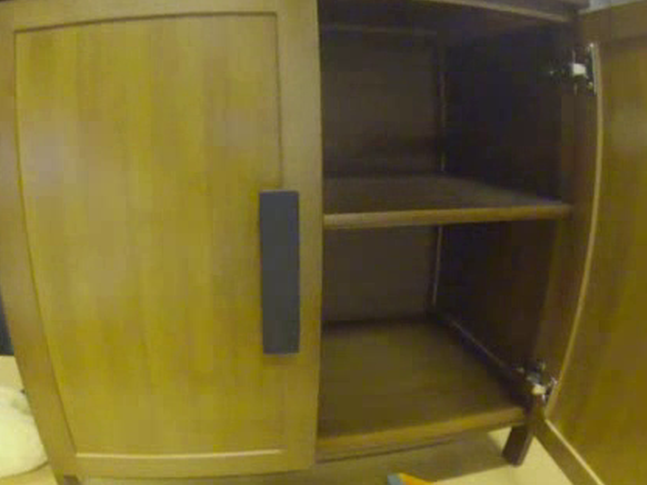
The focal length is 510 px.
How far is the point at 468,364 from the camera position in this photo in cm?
70.2

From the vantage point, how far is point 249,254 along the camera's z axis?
0.407 meters

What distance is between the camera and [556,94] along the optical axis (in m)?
0.517

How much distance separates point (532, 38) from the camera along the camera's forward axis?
0.528m
